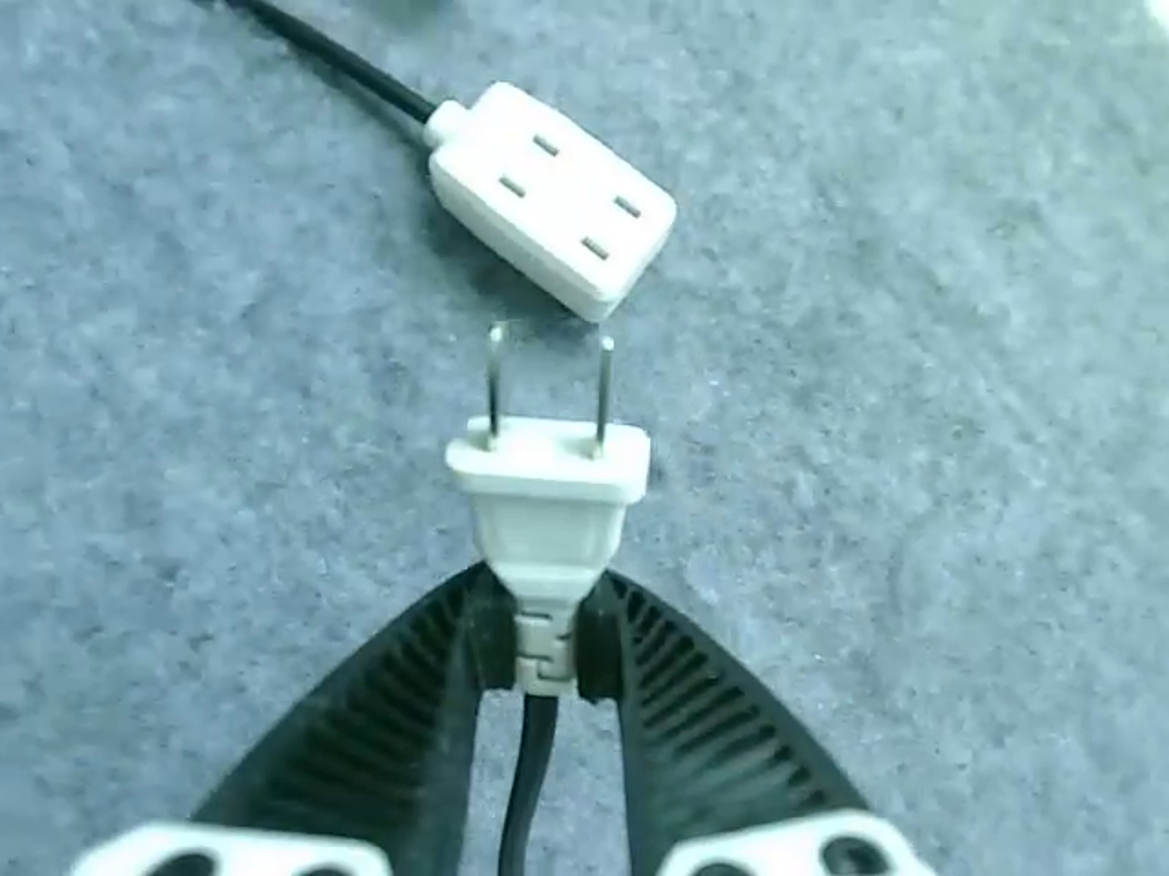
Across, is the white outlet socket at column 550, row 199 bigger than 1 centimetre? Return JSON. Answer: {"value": true}
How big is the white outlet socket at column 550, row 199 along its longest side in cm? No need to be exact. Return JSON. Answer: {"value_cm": 6}
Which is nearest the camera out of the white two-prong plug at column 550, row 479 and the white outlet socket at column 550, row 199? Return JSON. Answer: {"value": "white two-prong plug"}
